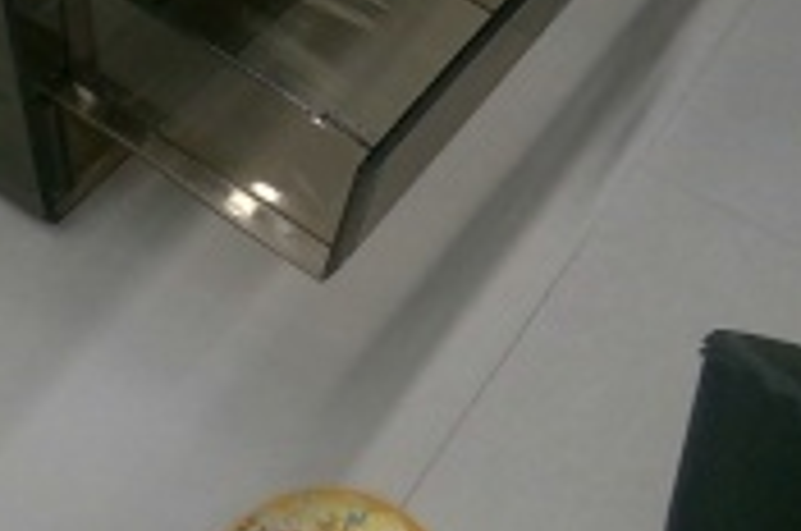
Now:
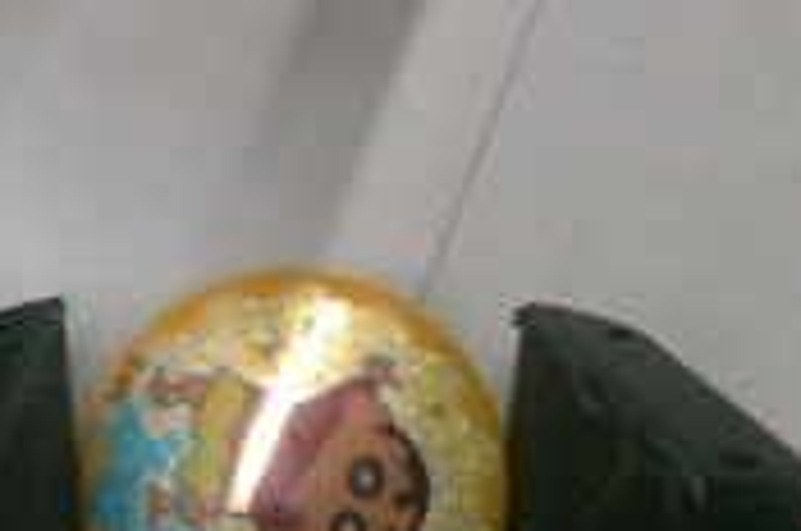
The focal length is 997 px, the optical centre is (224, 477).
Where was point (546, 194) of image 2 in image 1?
[507, 481]
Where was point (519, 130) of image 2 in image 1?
[496, 444]
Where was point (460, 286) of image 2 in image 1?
[446, 520]
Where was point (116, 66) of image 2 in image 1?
[274, 376]
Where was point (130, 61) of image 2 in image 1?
[282, 375]
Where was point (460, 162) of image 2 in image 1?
[458, 455]
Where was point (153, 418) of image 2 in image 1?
out of view
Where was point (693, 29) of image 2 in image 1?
[611, 408]
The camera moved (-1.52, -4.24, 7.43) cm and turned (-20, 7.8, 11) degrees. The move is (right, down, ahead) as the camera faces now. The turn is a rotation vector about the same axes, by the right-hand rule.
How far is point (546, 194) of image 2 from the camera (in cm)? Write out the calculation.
Same point in image 1: (507, 481)
Lens distortion: small
With the camera's turn undone = (507, 481) rotated by (20, -7.8, -11) degrees = (340, 81)
Parallax in x = 340 - 546 = -206 px
Pixels from centre = 340 - 224 = 116 px
Depth = (focal length * move right - pixels from centre * move ahead) / parallax = (997 * (-1.52) - 116 * 7.43) / (-206) = (-1515.44 - 861.88) / (-206) = -2377.32 / (-206) = 11.5 cm
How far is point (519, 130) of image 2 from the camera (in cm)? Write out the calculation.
Same point in image 1: (496, 444)
Lens distortion: small
With the camera's turn undone = (496, 444) rotated by (20, -7.8, -11) degrees = (324, 41)
Parallax in x = 324 - 519 = -195 px
Pixels from centre = 324 - 224 = 100 px
Depth = (focal length * move right - pixels from centre * move ahead) / parallax = (997 * (-1.52) - 100 * 7.43) / (-195) = (-1515.44 - 743) / (-195) = -2258.44 / (-195) = 11.6 cm
